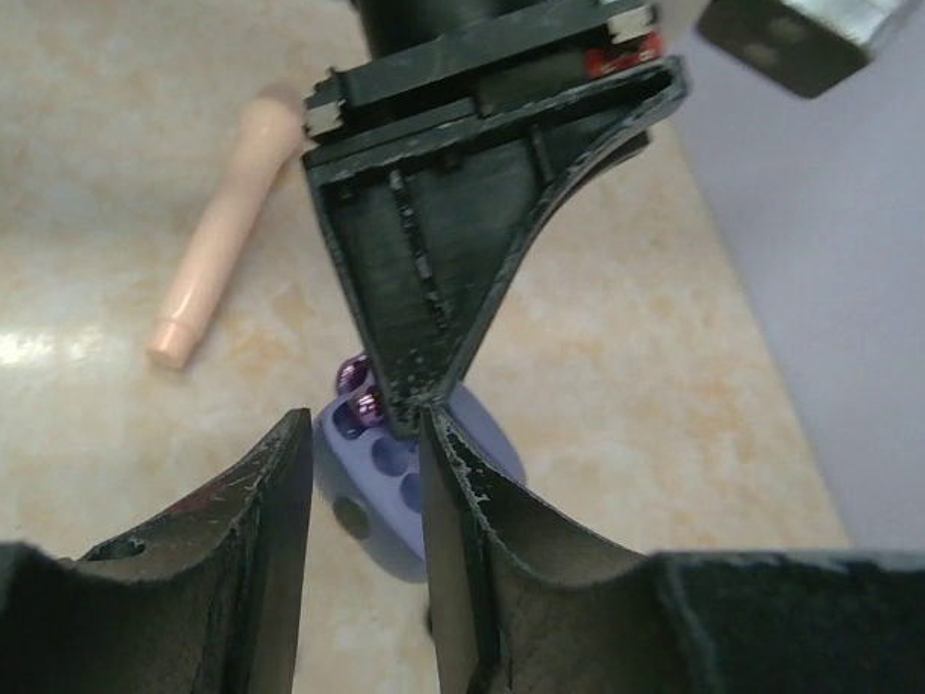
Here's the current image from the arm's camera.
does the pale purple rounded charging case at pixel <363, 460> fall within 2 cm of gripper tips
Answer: no
